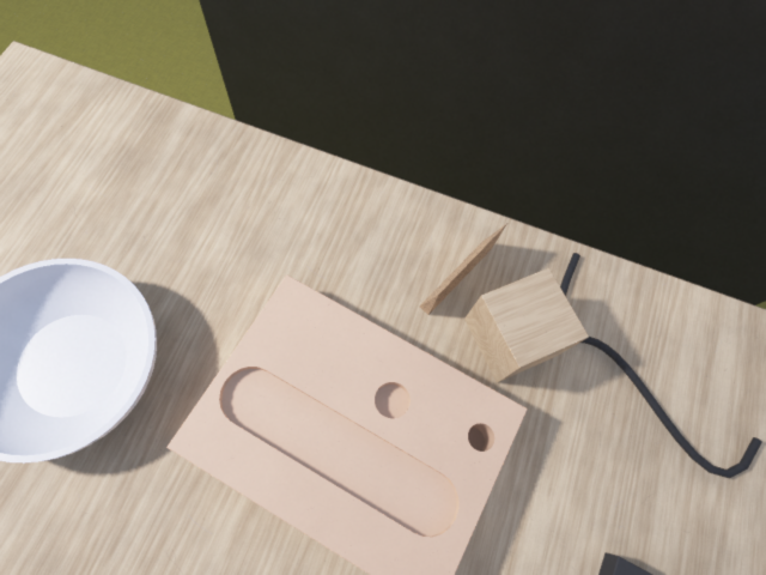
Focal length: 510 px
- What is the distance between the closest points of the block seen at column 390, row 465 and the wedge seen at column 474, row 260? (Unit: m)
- 0.037 m
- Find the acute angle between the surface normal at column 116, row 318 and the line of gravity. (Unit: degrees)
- 32 deg
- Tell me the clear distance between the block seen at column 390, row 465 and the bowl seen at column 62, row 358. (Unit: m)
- 0.035 m
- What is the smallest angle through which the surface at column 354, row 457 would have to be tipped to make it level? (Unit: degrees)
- 0 deg
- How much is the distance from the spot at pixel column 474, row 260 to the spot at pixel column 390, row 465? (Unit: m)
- 0.164 m
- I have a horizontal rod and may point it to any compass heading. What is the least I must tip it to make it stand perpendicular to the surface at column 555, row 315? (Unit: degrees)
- 90 deg
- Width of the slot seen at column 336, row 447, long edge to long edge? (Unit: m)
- 0.041 m
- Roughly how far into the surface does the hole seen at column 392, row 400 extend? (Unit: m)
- 0.010 m
